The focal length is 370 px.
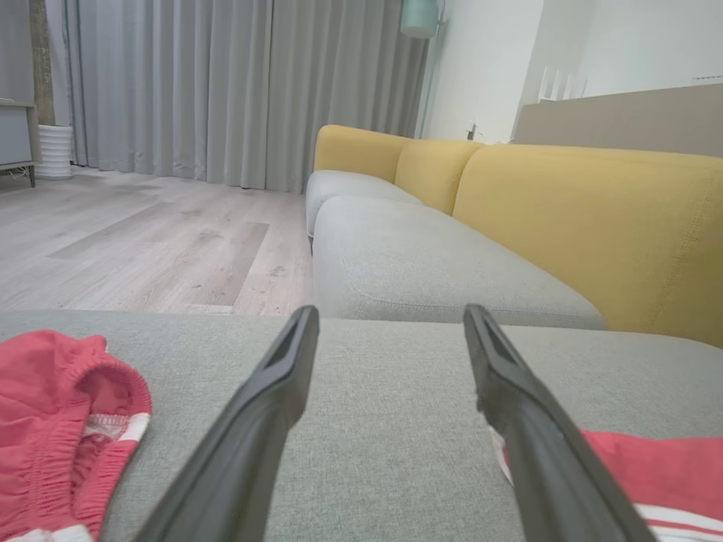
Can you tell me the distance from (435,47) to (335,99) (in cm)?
96.1

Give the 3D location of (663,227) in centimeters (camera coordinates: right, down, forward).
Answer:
(58.8, -8.6, 66.7)

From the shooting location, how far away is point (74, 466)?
0.197 metres

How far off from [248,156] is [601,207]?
3.145 m

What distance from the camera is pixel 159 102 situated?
3197 millimetres

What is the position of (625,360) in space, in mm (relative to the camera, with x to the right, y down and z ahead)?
(323, 109, 419)

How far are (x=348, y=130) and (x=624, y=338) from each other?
8.273ft

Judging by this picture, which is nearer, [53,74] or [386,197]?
[386,197]

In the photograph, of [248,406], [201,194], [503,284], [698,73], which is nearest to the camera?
[248,406]

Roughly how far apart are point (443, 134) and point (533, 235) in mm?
1964

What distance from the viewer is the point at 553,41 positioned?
168.8cm

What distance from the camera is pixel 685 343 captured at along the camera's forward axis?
548 mm

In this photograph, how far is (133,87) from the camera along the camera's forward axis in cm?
316.7

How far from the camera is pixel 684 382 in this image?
379mm

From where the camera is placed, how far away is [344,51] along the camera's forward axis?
10.725 feet

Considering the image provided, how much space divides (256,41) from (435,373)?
3.579 m

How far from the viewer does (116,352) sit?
0.320m

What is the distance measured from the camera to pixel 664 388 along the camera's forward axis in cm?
35.8

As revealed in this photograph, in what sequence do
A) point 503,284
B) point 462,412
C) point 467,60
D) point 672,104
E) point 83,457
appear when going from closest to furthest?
point 83,457, point 462,412, point 503,284, point 672,104, point 467,60

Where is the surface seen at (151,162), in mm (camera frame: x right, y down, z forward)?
(-1822, -948, 3350)

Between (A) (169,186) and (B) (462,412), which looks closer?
(B) (462,412)

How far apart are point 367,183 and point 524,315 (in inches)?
63.38

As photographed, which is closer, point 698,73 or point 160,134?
point 698,73
